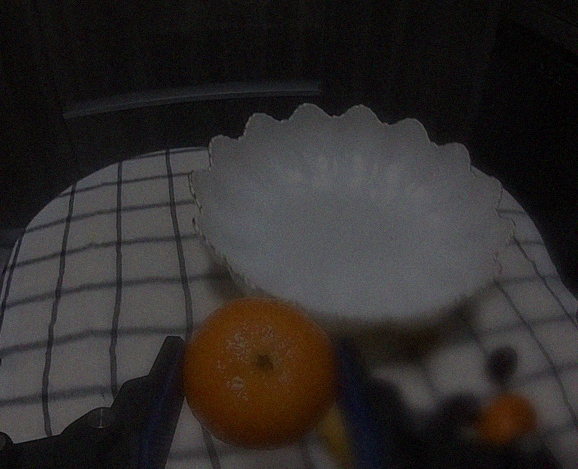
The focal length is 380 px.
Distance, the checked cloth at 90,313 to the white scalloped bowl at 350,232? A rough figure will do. about 0.25 metres
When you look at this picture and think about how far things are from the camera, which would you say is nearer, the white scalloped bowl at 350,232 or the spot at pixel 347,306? the spot at pixel 347,306
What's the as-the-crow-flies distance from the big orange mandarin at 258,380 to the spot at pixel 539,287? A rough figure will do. about 0.36 metres
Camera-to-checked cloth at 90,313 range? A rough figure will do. about 0.29 metres
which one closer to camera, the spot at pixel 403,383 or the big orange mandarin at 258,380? the big orange mandarin at 258,380
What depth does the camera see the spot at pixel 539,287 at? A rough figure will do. about 0.33 metres
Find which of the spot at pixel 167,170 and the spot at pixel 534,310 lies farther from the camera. the spot at pixel 167,170
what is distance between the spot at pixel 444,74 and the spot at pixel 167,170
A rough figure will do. about 0.71 metres
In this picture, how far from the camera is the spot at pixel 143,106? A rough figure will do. about 0.77 metres
